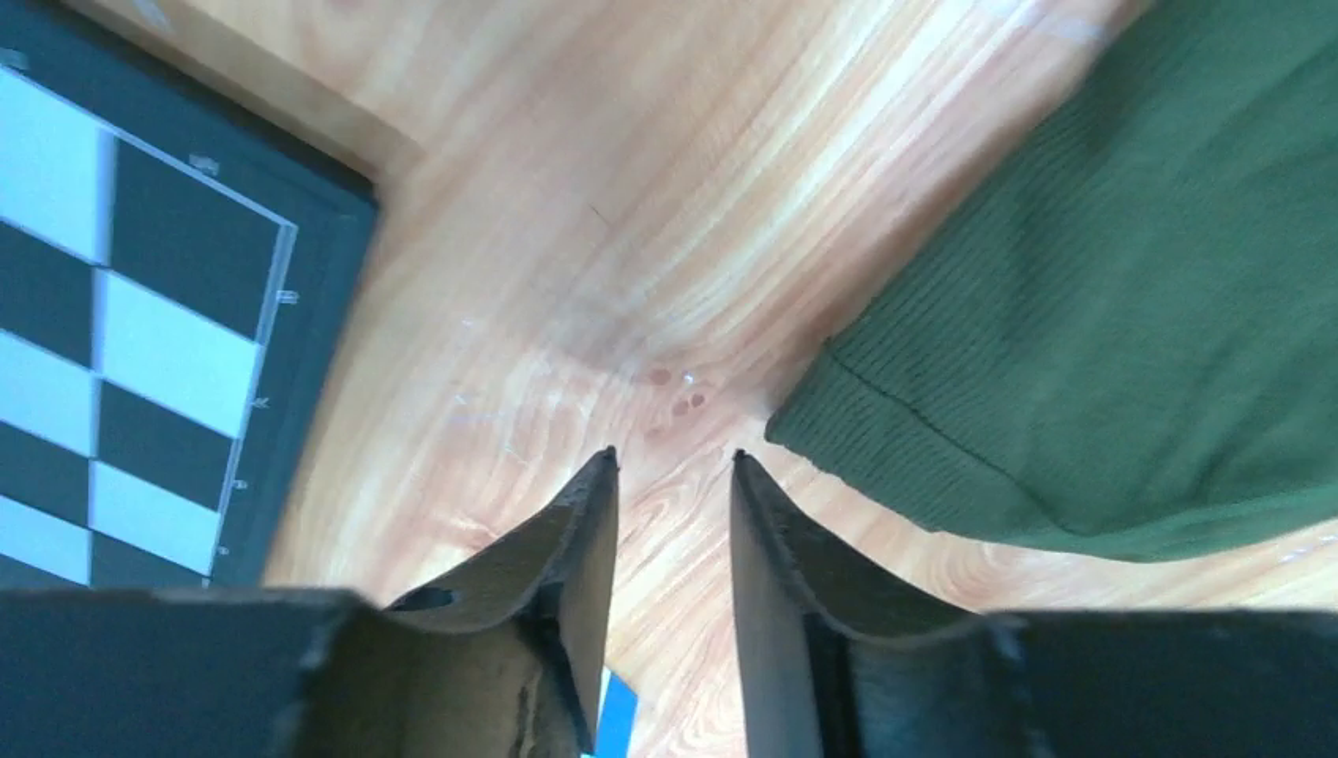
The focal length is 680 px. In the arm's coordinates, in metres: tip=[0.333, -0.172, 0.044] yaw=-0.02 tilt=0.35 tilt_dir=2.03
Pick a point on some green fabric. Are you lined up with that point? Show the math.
Green fabric: pixel (1070, 398)
Going straight down, the gripper lands at: (694, 394)
Offset right in the picture: about 0.086 m
Offset up in the picture: about 0.012 m
Picture right, in the arm's axes = (cos(yaw), sin(yaw)) = (cos(-0.02), sin(-0.02)) = (1.000, -0.020)
Picture up, in the arm's axes = (-sin(yaw), cos(yaw)) = (0.020, 1.000)
Move = offset right * picture right + offset up * picture up = 0.086 * (1.000, -0.020) + 0.012 * (0.020, 1.000) = (0.086, 0.010) m
New position = tip + move = (0.333, -0.172) + (0.086, 0.010) = (0.419, -0.162) m
Distance to move = sqrt(0.086^2 + 0.010^2) = 0.087 m
Lined up (within 0.02 m)? 0.087 >= 0.02, so no
